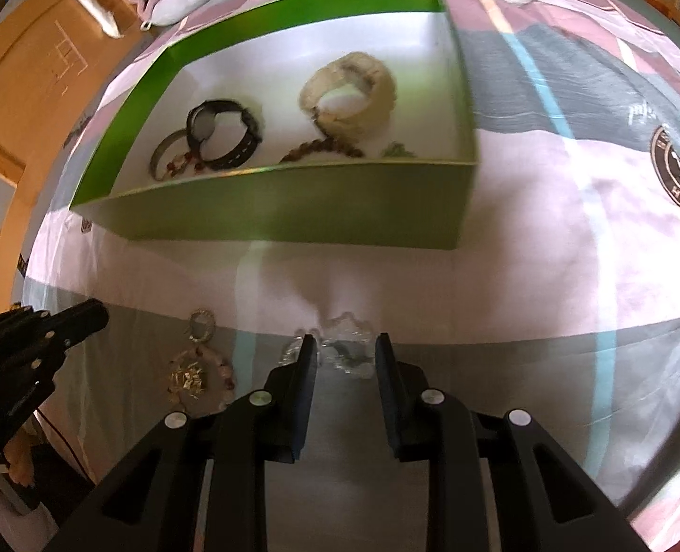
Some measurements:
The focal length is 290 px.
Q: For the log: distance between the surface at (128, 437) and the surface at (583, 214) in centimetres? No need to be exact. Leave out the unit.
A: 37
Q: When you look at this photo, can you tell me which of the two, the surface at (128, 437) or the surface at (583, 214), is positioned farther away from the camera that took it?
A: surface at (128, 437)
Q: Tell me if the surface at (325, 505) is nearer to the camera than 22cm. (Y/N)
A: Y
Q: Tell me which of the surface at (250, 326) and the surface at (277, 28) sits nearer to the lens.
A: surface at (250, 326)
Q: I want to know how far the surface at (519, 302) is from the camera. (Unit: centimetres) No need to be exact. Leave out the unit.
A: 13
